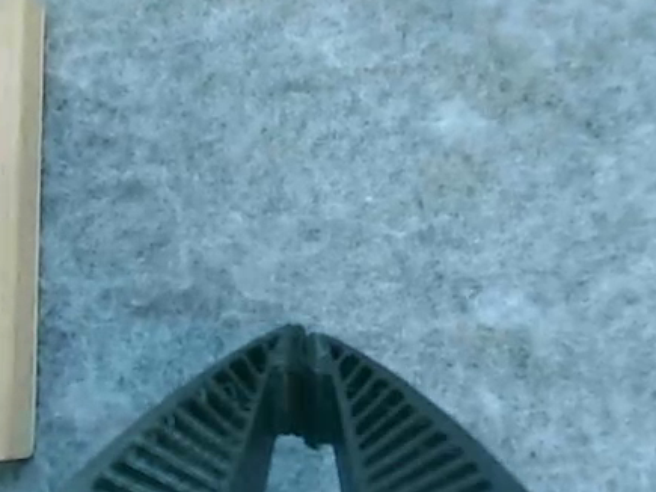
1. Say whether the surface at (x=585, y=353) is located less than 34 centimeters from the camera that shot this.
yes
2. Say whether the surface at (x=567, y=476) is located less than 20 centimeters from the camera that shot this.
yes
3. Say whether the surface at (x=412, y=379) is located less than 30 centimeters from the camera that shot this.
yes
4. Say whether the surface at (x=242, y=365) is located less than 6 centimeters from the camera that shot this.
no
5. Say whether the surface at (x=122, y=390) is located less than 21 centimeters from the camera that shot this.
yes
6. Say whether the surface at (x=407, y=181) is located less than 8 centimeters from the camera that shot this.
no
